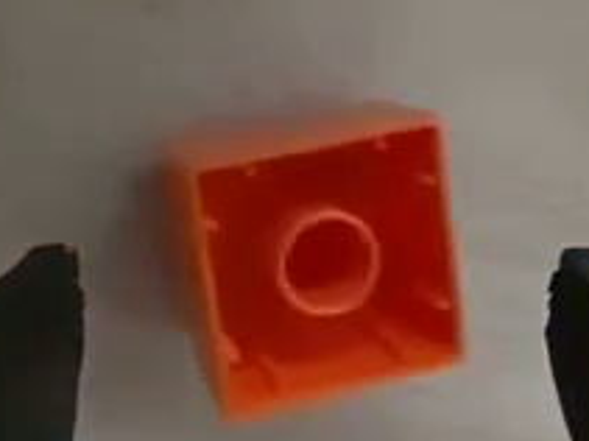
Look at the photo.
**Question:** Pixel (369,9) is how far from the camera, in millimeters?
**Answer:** The depth is 128 mm.

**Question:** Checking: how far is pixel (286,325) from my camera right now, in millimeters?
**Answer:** That's 114 mm.

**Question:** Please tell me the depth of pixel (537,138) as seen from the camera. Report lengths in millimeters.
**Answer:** Maybe 142 mm.

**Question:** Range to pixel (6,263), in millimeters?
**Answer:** Looks like 121 mm.

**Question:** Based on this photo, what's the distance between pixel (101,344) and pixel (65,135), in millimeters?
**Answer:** It comes to 30 mm.

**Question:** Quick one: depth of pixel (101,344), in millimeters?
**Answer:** Maybe 128 mm.

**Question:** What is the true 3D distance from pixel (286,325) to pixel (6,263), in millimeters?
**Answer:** Estimated: 39 mm.

